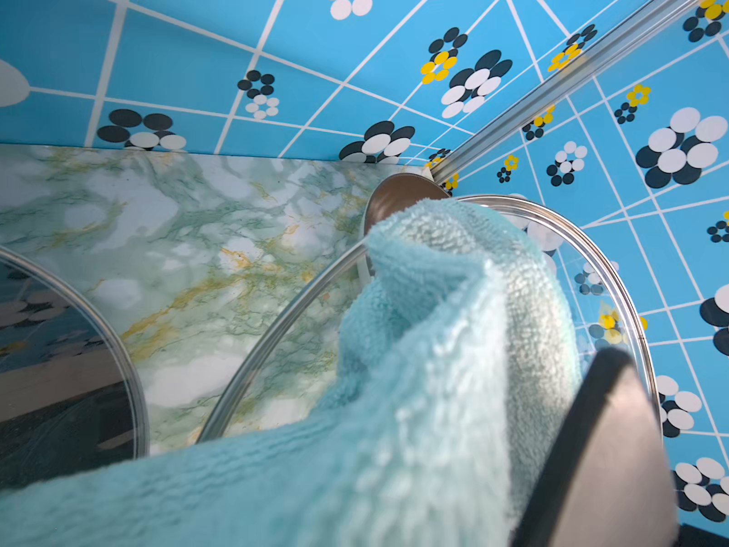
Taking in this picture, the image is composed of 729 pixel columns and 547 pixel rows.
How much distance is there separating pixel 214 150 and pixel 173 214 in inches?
3.96

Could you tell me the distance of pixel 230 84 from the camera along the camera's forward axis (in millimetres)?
330

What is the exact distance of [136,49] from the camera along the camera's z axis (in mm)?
270

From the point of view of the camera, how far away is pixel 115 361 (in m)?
0.241

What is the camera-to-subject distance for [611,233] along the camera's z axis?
1.685ft

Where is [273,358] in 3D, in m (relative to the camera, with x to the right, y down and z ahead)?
(-0.107, 0.095, 0.393)

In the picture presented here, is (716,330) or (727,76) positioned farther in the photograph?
(716,330)

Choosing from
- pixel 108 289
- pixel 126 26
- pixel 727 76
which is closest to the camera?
pixel 126 26

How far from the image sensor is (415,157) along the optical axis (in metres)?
0.649

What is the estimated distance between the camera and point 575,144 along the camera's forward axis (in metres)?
0.530

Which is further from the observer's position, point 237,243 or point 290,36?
point 237,243

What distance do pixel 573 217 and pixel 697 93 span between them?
24.2 centimetres

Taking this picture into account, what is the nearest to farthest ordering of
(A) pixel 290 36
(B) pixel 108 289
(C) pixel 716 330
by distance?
(A) pixel 290 36 → (B) pixel 108 289 → (C) pixel 716 330

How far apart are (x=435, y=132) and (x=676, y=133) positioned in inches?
15.46

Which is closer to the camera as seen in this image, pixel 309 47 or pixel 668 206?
pixel 309 47

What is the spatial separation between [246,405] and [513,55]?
0.567 metres

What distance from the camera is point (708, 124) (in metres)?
0.395

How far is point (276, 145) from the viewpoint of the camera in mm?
454

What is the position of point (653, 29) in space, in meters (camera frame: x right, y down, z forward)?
(0.450, -0.356, 0.407)

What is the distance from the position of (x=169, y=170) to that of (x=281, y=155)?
15.0cm

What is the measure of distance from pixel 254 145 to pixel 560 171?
555 millimetres

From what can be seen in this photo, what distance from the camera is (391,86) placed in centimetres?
40.9

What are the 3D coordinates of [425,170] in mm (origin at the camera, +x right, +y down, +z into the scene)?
(151, -233, 712)
